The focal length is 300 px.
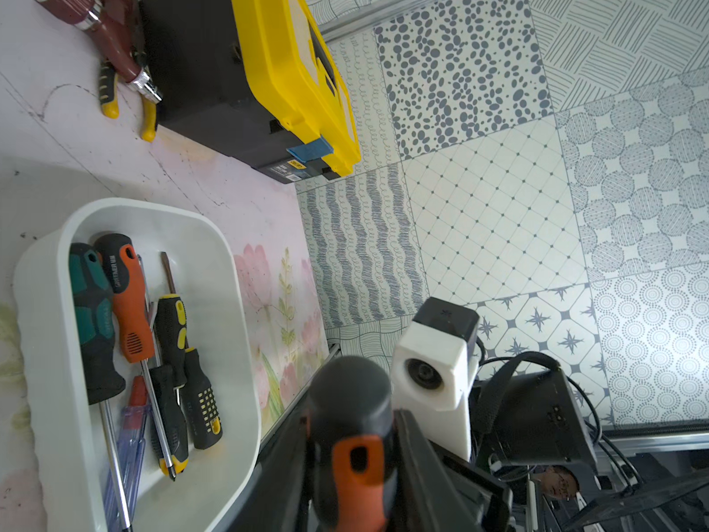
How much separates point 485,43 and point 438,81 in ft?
0.40

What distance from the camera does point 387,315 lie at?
789 millimetres

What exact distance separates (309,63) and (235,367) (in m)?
0.34

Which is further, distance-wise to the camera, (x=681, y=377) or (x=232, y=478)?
(x=681, y=377)

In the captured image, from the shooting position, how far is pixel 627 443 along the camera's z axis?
665mm

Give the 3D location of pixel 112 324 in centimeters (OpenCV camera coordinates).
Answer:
(-18.4, 4.2, 22.4)

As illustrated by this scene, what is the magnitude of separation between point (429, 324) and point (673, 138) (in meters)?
0.80

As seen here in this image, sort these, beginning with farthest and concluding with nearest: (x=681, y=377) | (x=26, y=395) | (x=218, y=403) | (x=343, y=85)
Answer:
1. (x=681, y=377)
2. (x=343, y=85)
3. (x=218, y=403)
4. (x=26, y=395)

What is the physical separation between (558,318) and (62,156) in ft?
2.82

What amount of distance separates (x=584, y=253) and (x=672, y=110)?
1.004 feet

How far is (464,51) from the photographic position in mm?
693

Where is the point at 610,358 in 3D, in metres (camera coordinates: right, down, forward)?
(0.570, 0.192, 0.675)

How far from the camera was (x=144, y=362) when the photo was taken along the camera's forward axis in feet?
0.84

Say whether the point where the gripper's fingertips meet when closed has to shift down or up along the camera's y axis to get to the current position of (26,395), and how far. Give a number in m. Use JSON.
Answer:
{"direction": "down", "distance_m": 0.032}

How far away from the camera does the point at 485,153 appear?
27.43 inches

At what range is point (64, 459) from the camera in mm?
172

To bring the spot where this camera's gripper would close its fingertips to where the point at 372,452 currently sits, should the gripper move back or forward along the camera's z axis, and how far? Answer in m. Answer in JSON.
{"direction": "back", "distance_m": 0.030}

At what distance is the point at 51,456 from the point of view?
18.0cm

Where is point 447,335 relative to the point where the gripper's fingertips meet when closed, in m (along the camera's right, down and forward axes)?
(0.048, -0.015, 0.056)

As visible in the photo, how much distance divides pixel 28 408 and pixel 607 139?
3.070 ft

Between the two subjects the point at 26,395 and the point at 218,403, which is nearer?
the point at 26,395

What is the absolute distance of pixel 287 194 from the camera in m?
0.67

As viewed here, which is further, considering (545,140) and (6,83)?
(545,140)

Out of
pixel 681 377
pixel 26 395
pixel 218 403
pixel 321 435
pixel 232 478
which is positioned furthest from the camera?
pixel 681 377

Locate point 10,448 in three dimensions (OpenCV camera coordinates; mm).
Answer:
(-214, 106, 184)

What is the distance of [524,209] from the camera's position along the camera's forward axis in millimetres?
686

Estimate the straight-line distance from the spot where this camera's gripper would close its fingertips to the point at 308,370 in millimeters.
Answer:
541
